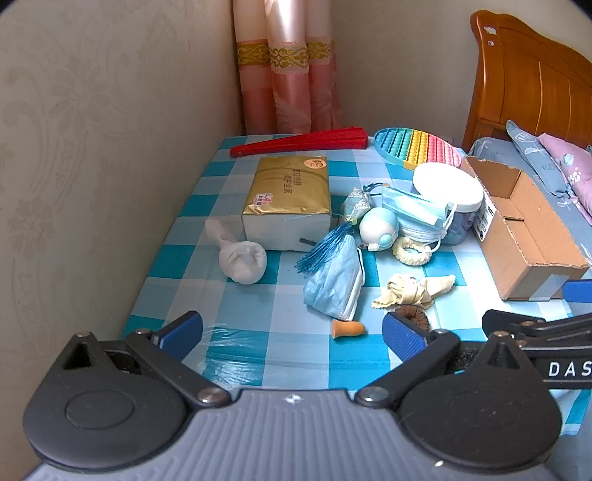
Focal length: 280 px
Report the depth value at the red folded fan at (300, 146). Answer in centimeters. Close to 51.5 cm.
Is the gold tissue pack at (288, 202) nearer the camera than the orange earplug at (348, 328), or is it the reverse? That's the orange earplug.
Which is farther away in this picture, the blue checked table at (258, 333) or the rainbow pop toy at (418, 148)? My answer is the rainbow pop toy.
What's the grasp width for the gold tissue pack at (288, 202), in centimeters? It's about 9.4 cm across.
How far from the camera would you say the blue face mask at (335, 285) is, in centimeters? 25.6 cm or so.
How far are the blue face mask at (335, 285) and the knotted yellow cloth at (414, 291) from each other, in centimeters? Close to 7.9 cm.
